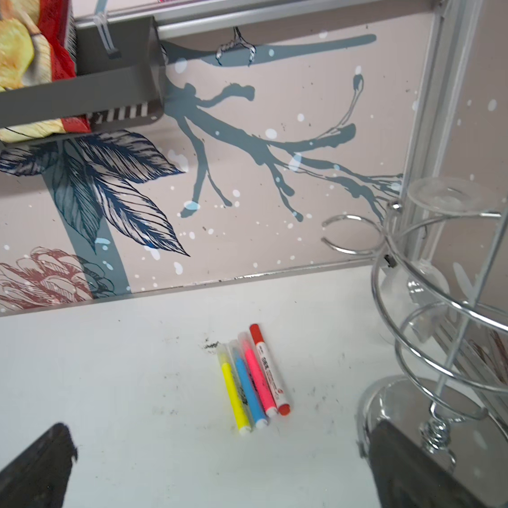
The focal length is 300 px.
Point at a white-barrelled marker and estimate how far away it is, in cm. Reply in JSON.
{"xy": [272, 376], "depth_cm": 41.4}
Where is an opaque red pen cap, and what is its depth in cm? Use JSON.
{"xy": [255, 332], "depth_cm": 48.1}
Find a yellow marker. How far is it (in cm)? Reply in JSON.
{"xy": [232, 395], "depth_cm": 40.6}
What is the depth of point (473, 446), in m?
0.316
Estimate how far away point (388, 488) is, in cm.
8.4
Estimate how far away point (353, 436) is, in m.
0.356
